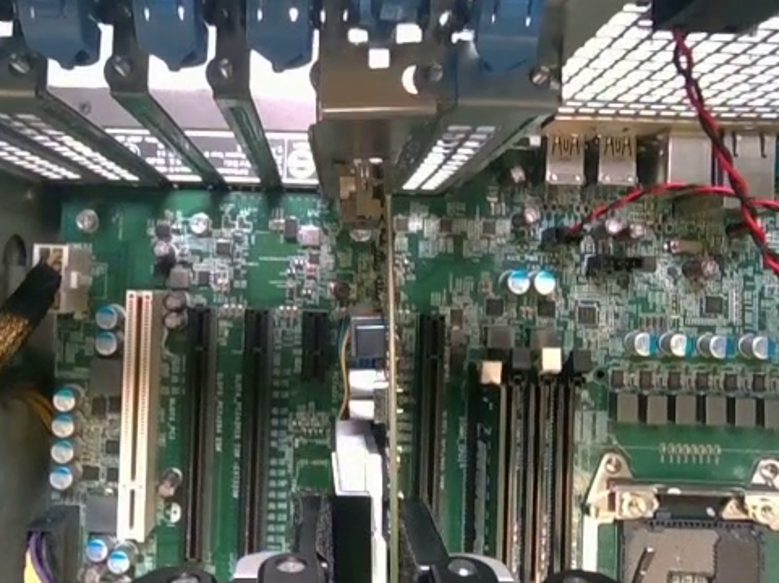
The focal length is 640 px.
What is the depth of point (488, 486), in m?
0.227
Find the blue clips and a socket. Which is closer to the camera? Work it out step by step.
Blue clips: at (166, 15), depth ≈ 11.1 cm
Socket: at (693, 528), depth ≈ 22.4 cm
Compare the depths: 11.1 < 22.4
Closer to the camera: blue clips
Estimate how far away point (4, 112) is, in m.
0.136
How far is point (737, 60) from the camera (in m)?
0.150
